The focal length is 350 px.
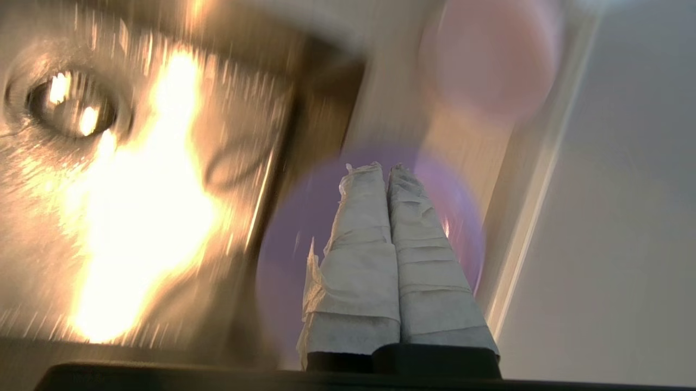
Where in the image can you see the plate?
[304, 228]

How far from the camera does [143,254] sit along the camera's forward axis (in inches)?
18.02

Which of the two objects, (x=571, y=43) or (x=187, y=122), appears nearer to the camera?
(x=571, y=43)

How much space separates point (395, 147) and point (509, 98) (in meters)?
0.120

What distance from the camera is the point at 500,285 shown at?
0.331 meters

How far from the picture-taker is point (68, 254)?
42.8 centimetres

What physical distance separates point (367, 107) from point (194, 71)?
28.2 centimetres

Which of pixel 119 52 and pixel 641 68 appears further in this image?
pixel 119 52

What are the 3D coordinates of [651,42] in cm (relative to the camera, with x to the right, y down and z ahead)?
(24.5, -12.5, 28.0)

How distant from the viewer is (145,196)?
460 millimetres

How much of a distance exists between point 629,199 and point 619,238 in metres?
0.033

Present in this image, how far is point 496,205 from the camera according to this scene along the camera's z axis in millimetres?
360

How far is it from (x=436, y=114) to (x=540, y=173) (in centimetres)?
11.6

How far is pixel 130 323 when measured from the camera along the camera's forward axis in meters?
0.447

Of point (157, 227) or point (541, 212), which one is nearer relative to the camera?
point (541, 212)

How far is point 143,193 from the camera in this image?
45.9cm

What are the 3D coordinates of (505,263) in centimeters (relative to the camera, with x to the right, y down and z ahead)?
(15.0, 6.4, 33.3)

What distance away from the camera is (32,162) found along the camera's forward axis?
0.408 metres

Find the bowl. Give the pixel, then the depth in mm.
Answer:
(492, 60), 323 mm

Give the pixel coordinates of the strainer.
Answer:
(71, 106)
